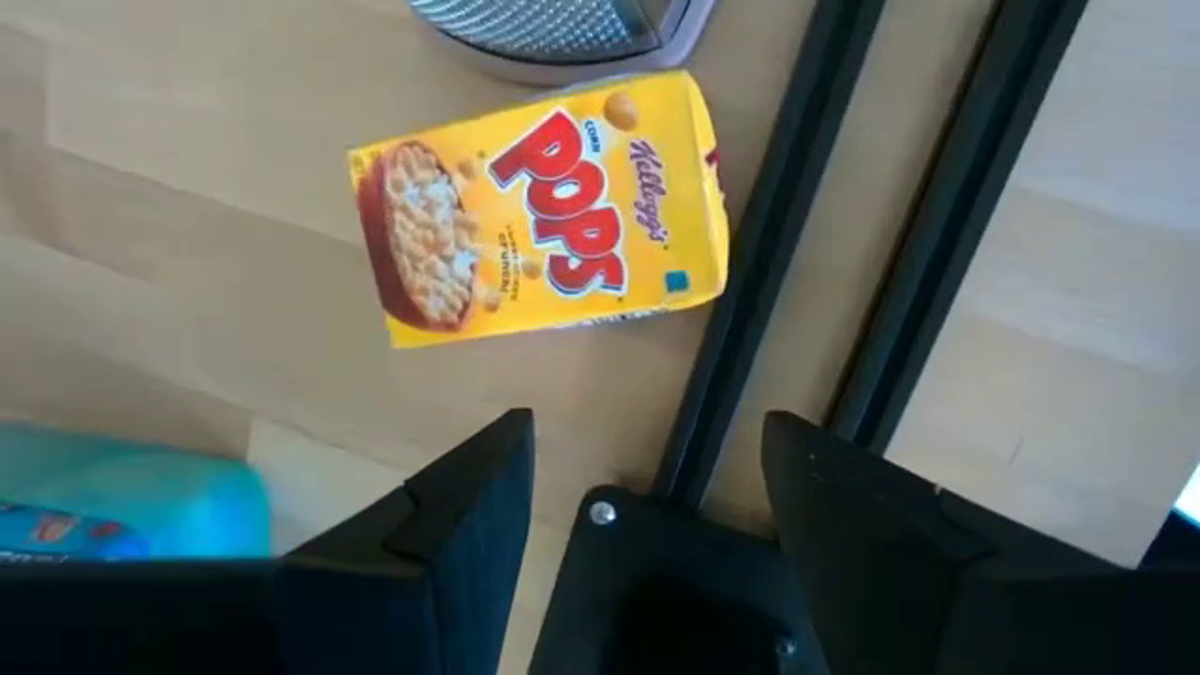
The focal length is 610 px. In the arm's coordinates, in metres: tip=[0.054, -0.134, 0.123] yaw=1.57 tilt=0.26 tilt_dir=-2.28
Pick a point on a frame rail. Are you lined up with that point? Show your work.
Frame rail: at (762, 321)
Spot straight below the gripper: (691, 315)
Error right in the picture ≈ 0.026 m
Error up in the picture ≈ 0.001 m
Picture right, in the arm's axes = (cos(yaw), sin(yaw)) = (cos(1.57), sin(1.57)) = (0.001, 1.000)
Picture up, in the arm's axes = (-sin(yaw), cos(yaw)) = (-1.000, 0.001)
Move = error right · picture right + error up · picture up = 0.026 · (0.001, 1.000) + 0.001 · (-1.000, 0.001) = (-0.001, 0.026) m
Goal = tip + move = (0.054, -0.134) + (-0.001, 0.026) = (0.053, -0.108) m
Distance to move = √((-0.001)² + 0.026²) = 0.026 m
Lined up (within 0.02 m)? 0.026 ≥ 0.02, so no
